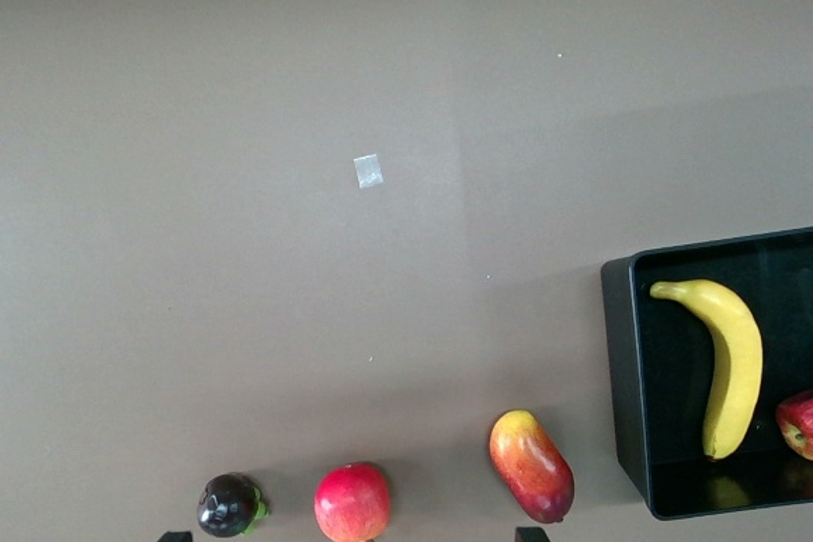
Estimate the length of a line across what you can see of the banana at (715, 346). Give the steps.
Physical size ≈ 15.9 cm
Endpoints: (693, 280), (745, 431)
Size in the image = √((745 − 693)² + (431 − 280)²) = 160 px
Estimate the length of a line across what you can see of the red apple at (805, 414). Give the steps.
Physical size ≈ 6.7 cm
Endpoints: (805, 391), (805, 458)
Size in the image = 458 − 391 = 67 px
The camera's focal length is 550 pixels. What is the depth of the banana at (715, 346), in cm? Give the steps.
Depth = focal length × physical size / size in the image = 550 × 15.9 / 160 = 54.7 cm
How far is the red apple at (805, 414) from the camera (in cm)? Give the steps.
Depth = focal length × physical size / size in the image = 550 × 6.7 / 67 = 55.0 cm
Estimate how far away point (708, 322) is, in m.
0.528
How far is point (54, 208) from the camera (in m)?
0.559
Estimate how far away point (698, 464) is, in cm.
56.2
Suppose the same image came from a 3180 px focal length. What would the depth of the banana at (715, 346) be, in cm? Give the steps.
Depth = focal length × physical size / size in the image = 3180 × 15.9 / 160 = 316.0 cm
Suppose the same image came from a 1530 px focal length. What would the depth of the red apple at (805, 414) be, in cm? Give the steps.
Depth = focal length × physical size / size in the image = 1530 × 6.7 / 67 = 153.0 cm
